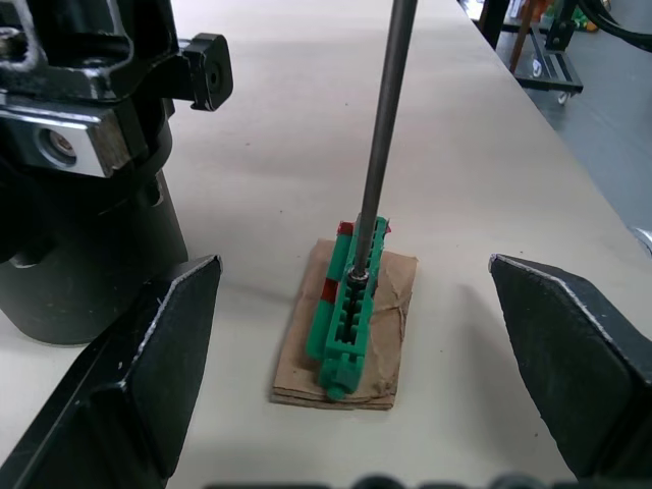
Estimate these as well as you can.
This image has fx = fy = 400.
Q: Which is further off, the green-and-tan block at column 349, row 306 or point column 341, row 106?
A: Point column 341, row 106.
Q: Which is the far one, point column 158, row 235 or point column 301, row 103?
A: Point column 301, row 103.
Q: How far is the green-and-tan block at column 349, row 306 from point column 154, row 220? A rough figure will do.
A: 51 millimetres.
Q: Estimate the true distance between point column 492, row 397 and point column 555, row 163. A rough figure will do.
A: 115 millimetres.
